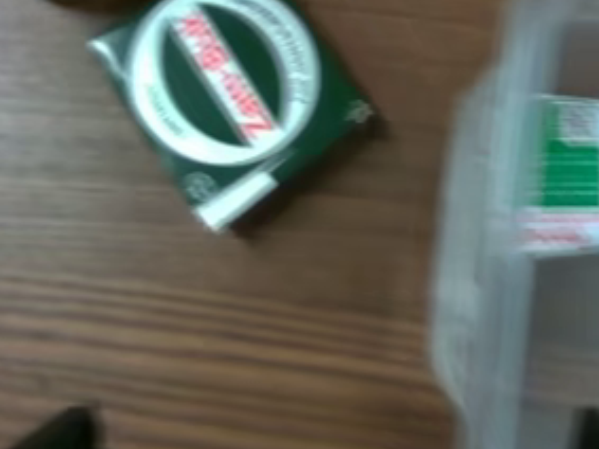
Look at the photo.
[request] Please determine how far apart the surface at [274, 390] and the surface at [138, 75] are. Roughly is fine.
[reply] About 4 inches
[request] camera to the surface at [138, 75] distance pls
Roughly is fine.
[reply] About 9 inches
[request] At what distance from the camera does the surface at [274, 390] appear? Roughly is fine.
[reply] About 9 inches
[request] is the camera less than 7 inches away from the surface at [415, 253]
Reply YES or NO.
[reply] NO
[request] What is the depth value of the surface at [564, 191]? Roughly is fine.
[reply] About 8 inches
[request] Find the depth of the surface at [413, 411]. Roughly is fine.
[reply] About 9 inches
